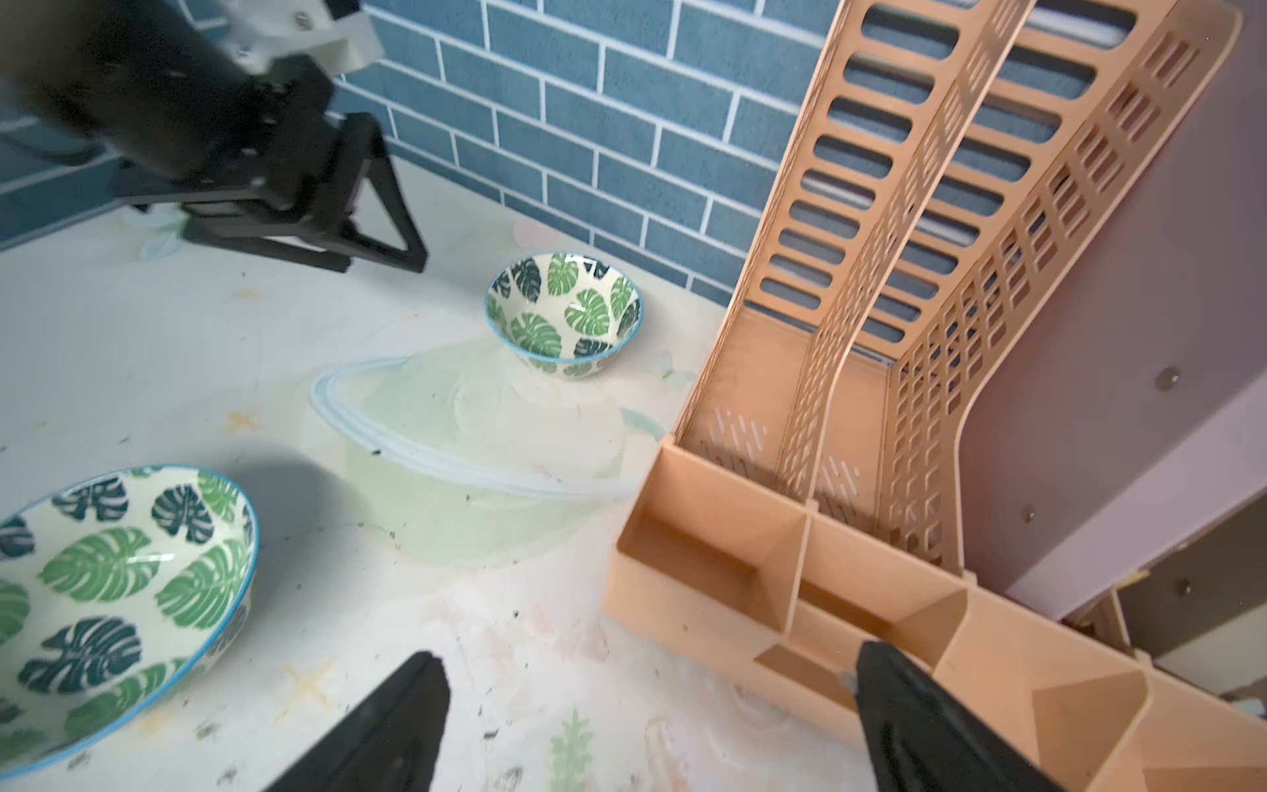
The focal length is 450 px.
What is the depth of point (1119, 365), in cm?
19.7
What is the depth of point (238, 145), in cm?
18.8
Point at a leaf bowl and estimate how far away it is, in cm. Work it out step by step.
Pixel: (561, 303)
Edge pixels: (519, 355), (605, 263)
Apparent span = √((605 − 519)² + (355 − 263)²) = 126 px
Actual span ≈ 10.8 cm
Distance = focal length × actual span / apparent span = 450 × 10.8 / 126 = 38.6 cm
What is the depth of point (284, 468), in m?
0.30
